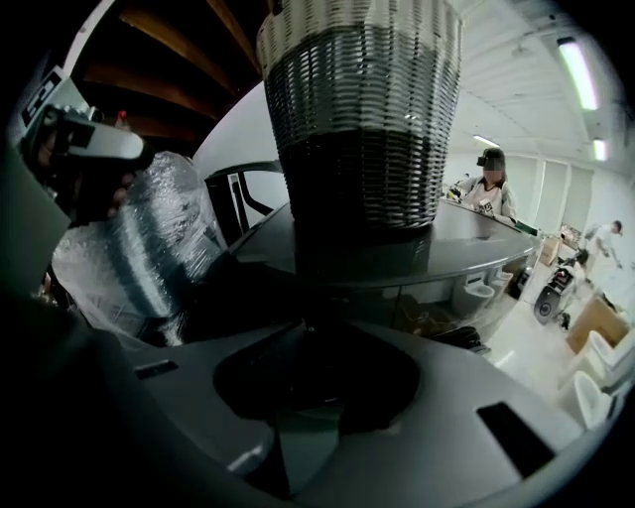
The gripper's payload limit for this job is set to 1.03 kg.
### Where along the depth axis is the basket near (362, 119), counting from the camera, in centimetres? A rough figure will do.
15

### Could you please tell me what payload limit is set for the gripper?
1.03 kg

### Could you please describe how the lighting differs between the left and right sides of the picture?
The right side is brightly lit, while the left side is much darker.

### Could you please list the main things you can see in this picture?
Woven basket, table, plastic-wrapped item, chairs, people, ceiling lights.

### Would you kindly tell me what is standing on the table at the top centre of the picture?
It is a woven two-tone basket, light at the top and dark below.

### Between point (434, 212) and the basket near (362, 119), what's the distance, in centimetres? A rough figure will do.
19

